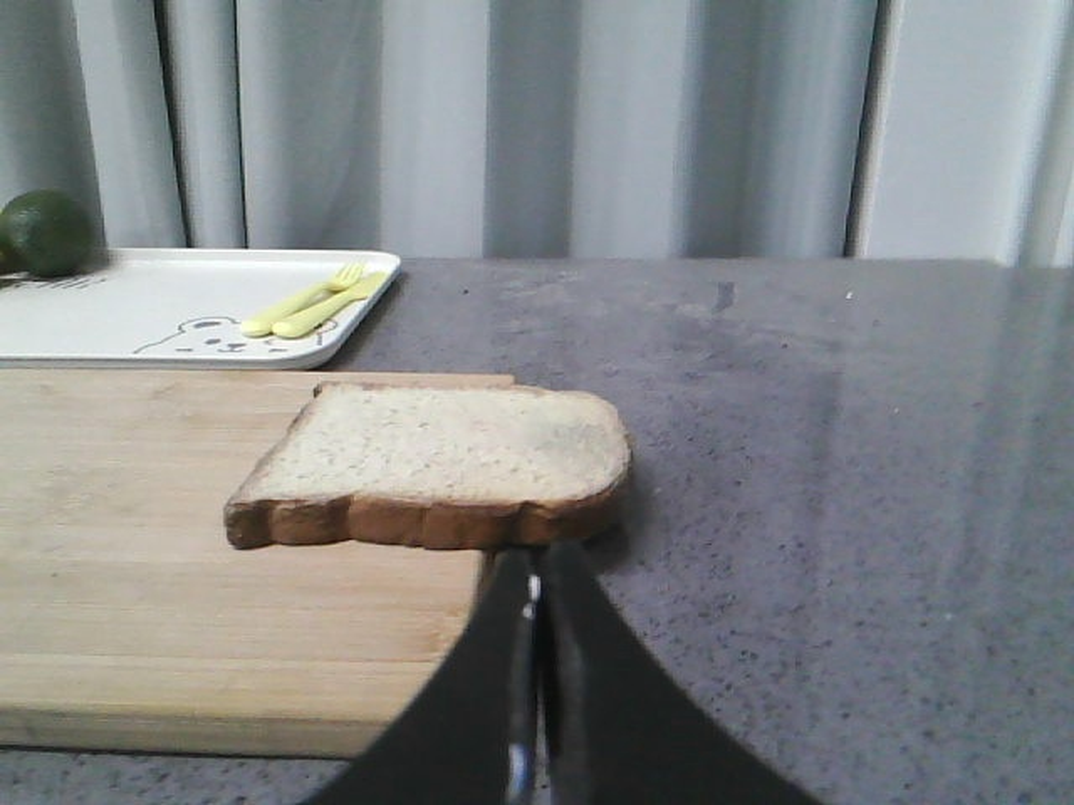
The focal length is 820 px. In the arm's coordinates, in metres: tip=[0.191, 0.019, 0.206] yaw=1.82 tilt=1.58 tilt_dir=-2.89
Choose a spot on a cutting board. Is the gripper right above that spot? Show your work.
Cutting board: at (158, 638)
Spot straight below the gripper: below the picture
Error right in the picture ≈ -0.115 m
Error up in the picture ≈ 0.104 m
Picture right, in the arm's axes = (cos(yaw), sin(yaw)) = (cos(1.82), sin(1.82)) = (-0.247, 0.969)
Picture up, in the arm's axes = (-sin(yaw), cos(yaw)) = (-0.969, -0.247)
Move = error right × picture right + error up × picture up = -0.115 × (-0.247, 0.969) + 0.104 × (-0.969, -0.247) = (-0.072, -0.137) m
Goal = tip + move = (0.191, 0.019) + (-0.072, -0.137) = (0.119, -0.118) m
Distance to move = √((-0.072)² + (-0.137)²) = 0.155 m
Lined up (within 0.02 m)? 0.155 ≥ 0.02, so no
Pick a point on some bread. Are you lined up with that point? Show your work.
Bread: at (516, 465)
Spot straight below the gripper: below the picture
Error right in the picture ≈ -0.012 m
Error up in the picture ≈ 0.180 m
Picture right, in the arm's axes = (cos(yaw), sin(yaw)) = (cos(1.82), sin(1.82)) = (-0.247, 0.969)
Picture up, in the arm's axes = (-sin(yaw), cos(yaw)) = (-0.969, -0.247)
Move = error right × picture right + error up × picture up = -0.012 × (-0.247, 0.969) + 0.180 × (-0.969, -0.247) = (-0.171, -0.056) m
Goal = tip + move = (0.191, 0.019) + (-0.171, -0.056) = (0.020, -0.037) m
Distance to move = √((-0.171)² + (-0.056)²) = 0.180 m
Lined up (within 0.02 m)? 0.180 ≥ 0.02, so no
